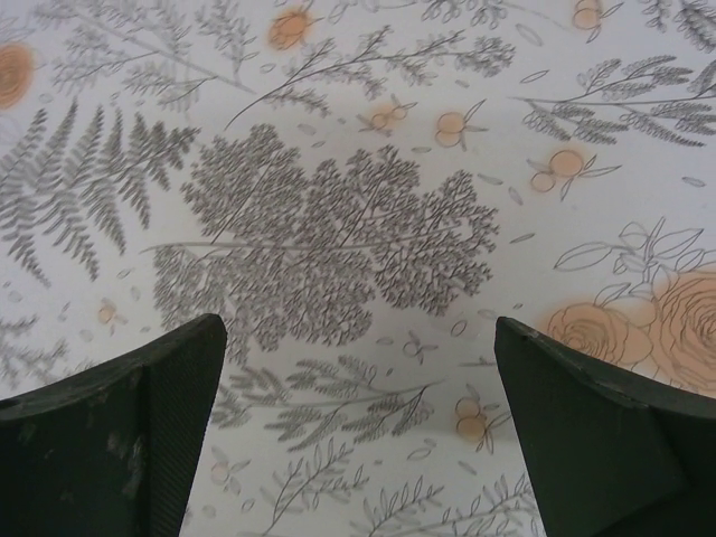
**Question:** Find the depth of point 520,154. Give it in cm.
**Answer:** Roughly 17.2 centimeters.

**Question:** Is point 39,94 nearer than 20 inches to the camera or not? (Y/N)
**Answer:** Y

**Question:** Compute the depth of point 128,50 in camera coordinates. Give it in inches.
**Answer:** About 9.1 inches.

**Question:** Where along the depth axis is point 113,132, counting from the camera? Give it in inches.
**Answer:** Estimated at 8.9 inches.

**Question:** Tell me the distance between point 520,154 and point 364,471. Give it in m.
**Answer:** I get 0.139 meters.

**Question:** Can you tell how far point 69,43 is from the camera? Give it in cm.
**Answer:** I'd say 24.2 centimeters.

